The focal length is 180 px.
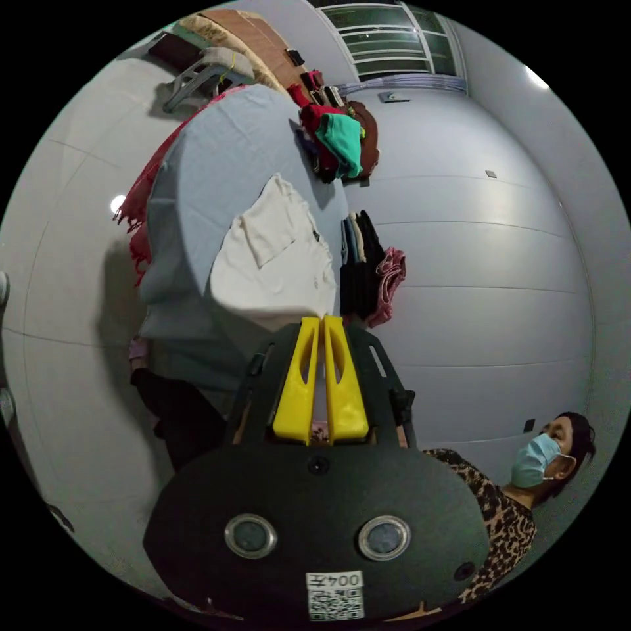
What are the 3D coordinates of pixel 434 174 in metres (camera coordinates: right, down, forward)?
(1.009, -1.275, 1.107)

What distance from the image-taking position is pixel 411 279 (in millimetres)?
1176

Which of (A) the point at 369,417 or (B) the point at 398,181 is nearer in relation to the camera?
(A) the point at 369,417

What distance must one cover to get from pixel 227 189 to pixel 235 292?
20.7cm

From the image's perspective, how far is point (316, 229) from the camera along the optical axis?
2.144ft

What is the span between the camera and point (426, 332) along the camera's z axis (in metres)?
1.102

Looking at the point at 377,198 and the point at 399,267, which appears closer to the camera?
the point at 399,267

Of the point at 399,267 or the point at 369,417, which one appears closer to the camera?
the point at 369,417

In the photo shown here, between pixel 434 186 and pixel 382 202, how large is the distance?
0.488 meters

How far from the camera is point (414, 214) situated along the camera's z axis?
3.917 feet

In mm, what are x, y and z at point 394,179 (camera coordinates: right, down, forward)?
(675, -1255, 1274)

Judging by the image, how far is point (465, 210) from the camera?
3.299 feet

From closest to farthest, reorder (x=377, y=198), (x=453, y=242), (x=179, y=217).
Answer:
(x=179, y=217) < (x=453, y=242) < (x=377, y=198)

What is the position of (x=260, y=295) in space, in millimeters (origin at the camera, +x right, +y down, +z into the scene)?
(-119, -56, 377)

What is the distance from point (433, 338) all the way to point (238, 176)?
128.1 cm

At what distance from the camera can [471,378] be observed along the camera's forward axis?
939 mm

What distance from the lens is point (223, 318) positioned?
11.75 inches

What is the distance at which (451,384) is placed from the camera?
0.994 metres

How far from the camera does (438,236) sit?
3.636 ft

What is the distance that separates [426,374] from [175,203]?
1.386 m

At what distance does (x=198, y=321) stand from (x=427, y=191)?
177.0 cm

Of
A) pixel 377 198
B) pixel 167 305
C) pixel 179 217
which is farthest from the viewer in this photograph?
pixel 377 198

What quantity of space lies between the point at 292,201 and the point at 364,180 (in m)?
1.397
